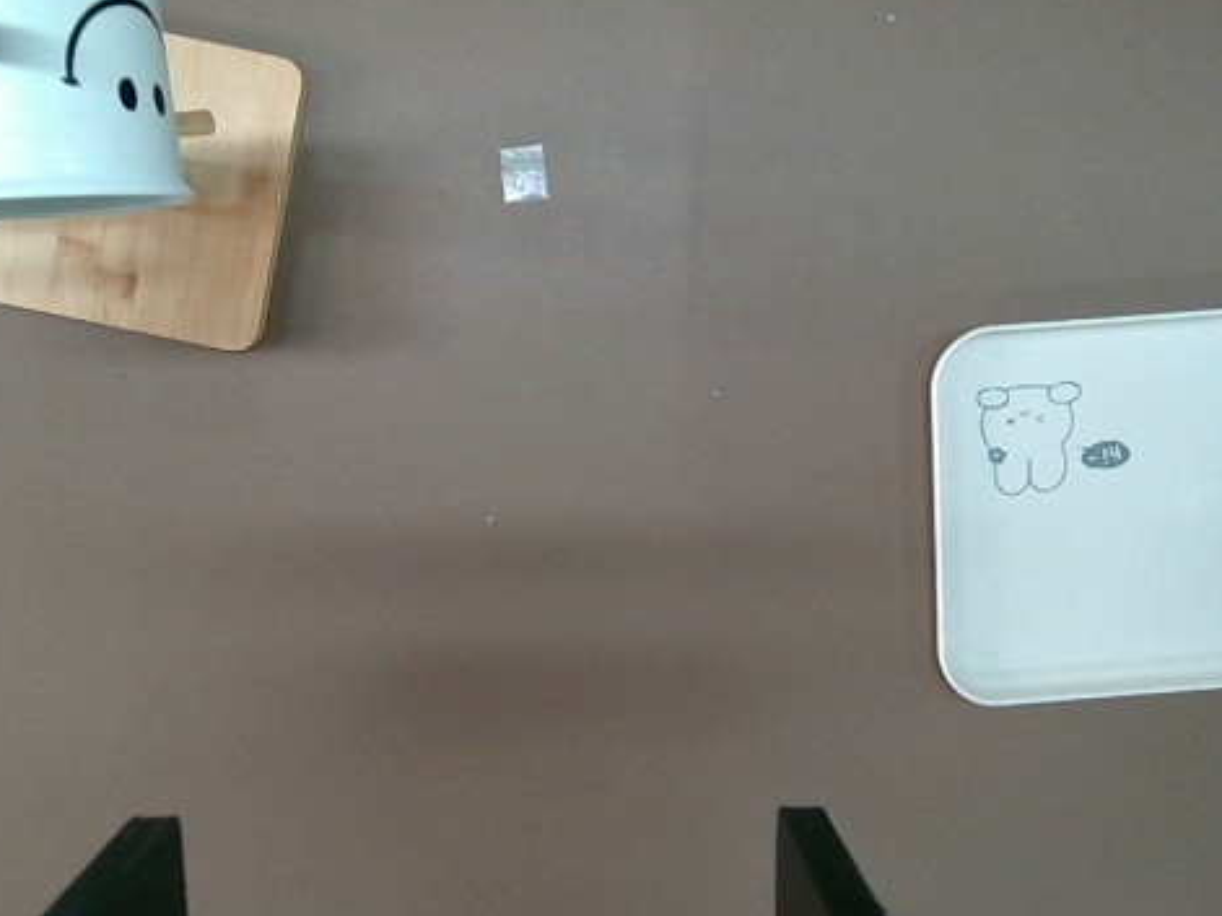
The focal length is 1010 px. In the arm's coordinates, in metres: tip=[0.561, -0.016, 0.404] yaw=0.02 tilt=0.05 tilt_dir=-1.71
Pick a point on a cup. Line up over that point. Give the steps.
Cup: at (9, 94)
Where the gripper would land: (538, 464)
Offset right in the picture: about -0.134 m
Offset up in the picture: about 0.148 m
Picture right, in the arm's axes = (cos(yaw), sin(yaw)) = (cos(0.02), sin(0.02)) = (1.000, 0.020)
Picture up, in the arm's axes = (-sin(yaw), cos(yaw)) = (-0.020, 1.000)
Move = offset right * picture right + offset up * picture up = -0.134 * (1.000, 0.020) + 0.148 * (-0.020, 1.000) = (-0.137, 0.145) m
New position = tip + move = (0.561, -0.016) + (-0.137, 0.145) = (0.424, 0.129) m
Distance to move = sqrt((-0.137)^2 + 0.145^2) = 0.199 m
Lined up before moving (within 0.02 m)? 0.199 >= 0.02, so no
